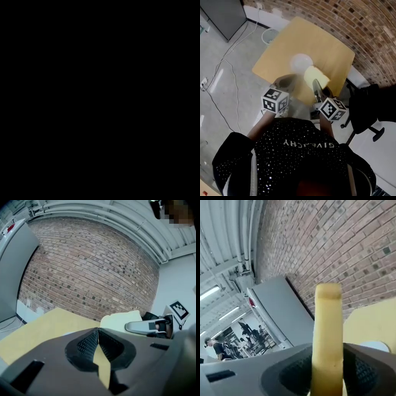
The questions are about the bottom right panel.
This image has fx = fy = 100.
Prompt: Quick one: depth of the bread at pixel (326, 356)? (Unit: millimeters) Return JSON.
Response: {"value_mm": 77}

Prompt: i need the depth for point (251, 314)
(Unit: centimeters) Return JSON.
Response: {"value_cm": 589.6}

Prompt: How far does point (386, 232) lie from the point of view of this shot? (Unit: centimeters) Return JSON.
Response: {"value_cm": 37.6}

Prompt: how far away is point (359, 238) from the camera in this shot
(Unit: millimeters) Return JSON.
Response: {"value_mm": 541}

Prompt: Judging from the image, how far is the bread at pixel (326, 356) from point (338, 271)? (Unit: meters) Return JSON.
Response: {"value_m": 0.888}

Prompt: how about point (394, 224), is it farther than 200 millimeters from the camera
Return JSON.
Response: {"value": true}

